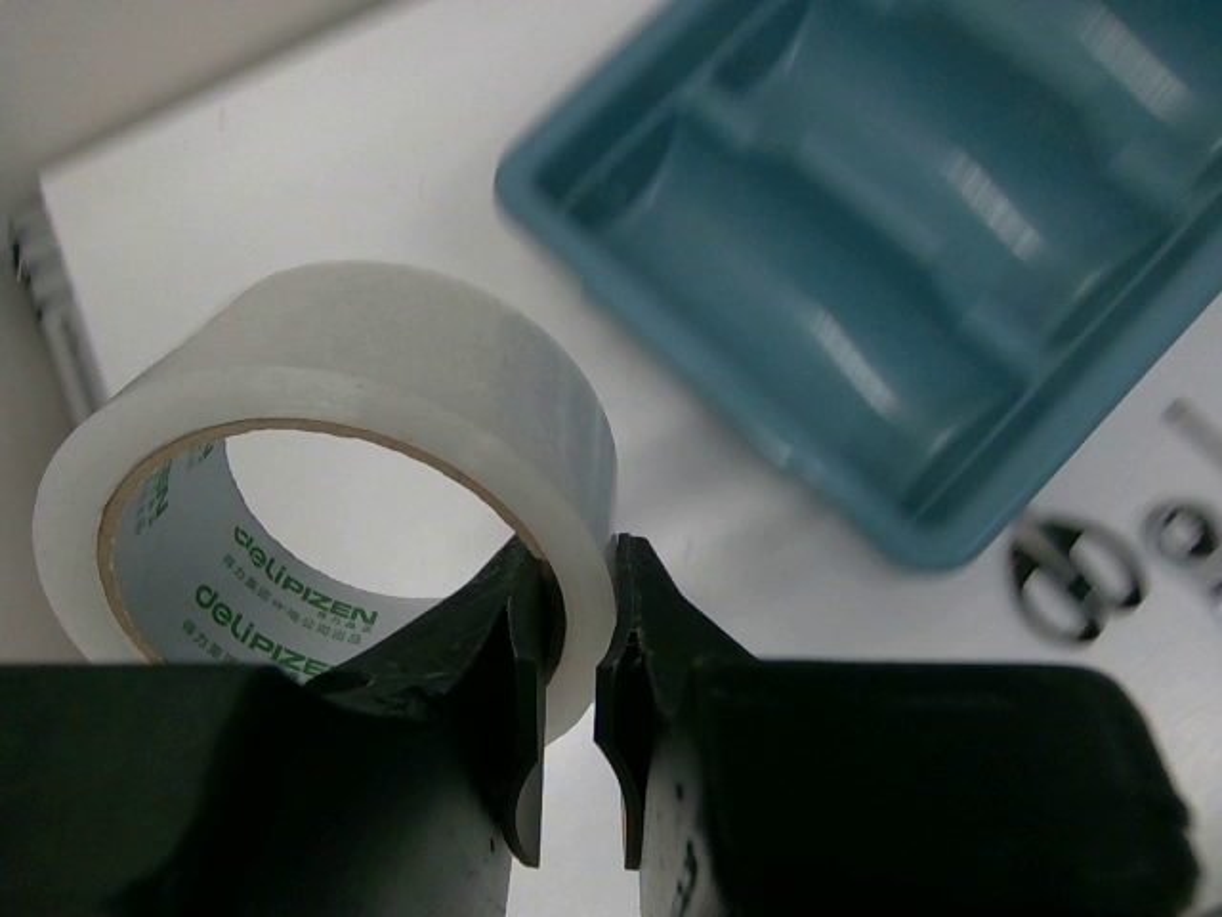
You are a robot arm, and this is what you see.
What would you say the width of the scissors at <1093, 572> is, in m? Maybe 0.070 meters.
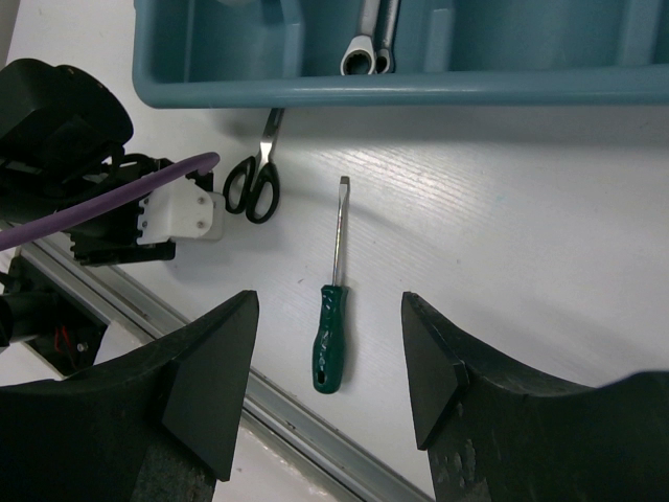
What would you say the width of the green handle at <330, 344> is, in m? Maybe 0.025 meters.
